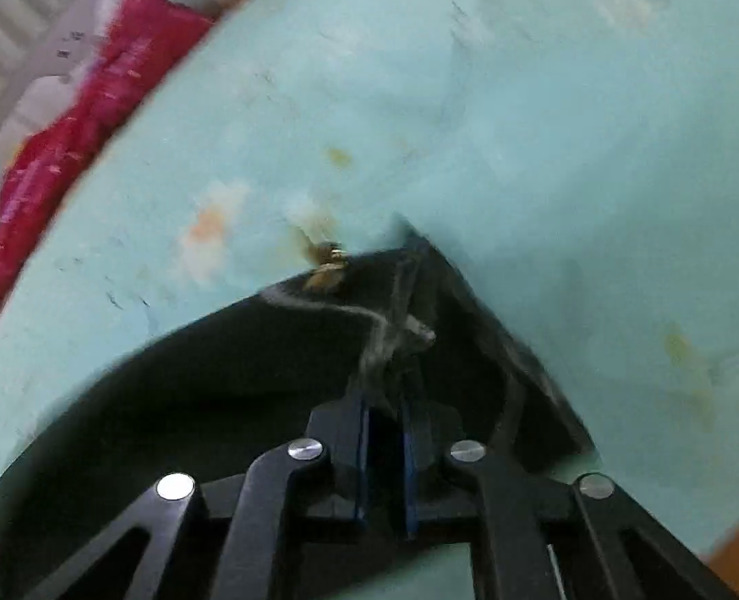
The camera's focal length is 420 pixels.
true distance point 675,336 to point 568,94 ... 11 centimeters
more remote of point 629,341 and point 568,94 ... point 568,94
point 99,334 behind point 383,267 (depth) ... 19 centimeters
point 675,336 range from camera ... 11 centimeters
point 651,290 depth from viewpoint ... 12 centimeters
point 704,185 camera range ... 11 centimeters
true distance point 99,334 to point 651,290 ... 43 centimeters
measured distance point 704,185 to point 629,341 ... 7 centimeters
